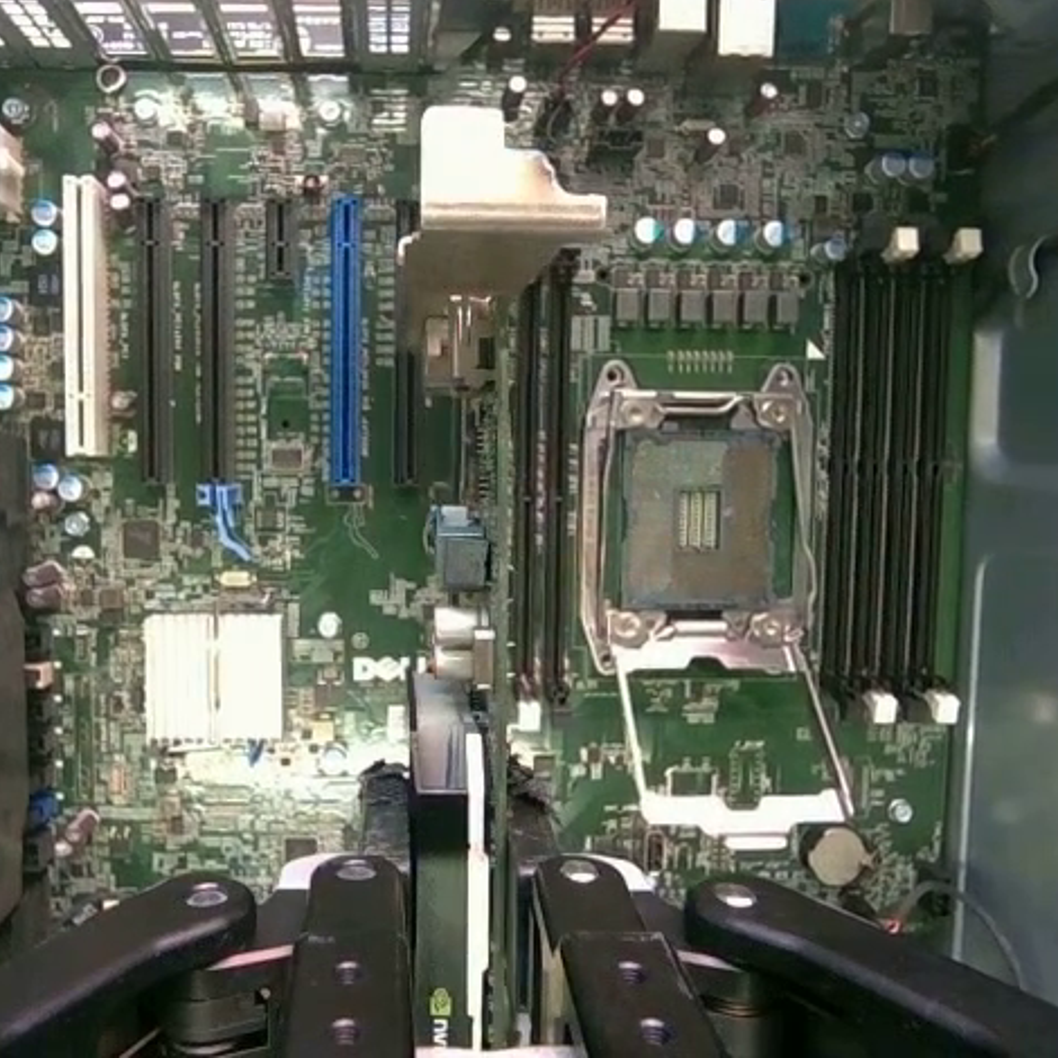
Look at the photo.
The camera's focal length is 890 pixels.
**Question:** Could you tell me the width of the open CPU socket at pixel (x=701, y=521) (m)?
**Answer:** 0.075 meters

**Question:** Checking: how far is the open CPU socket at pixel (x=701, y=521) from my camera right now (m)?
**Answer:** 0.291 meters

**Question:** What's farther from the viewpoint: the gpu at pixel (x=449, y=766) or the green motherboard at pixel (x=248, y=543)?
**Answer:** the green motherboard

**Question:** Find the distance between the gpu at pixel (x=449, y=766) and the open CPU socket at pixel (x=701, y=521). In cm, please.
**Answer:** 18.3 centimeters

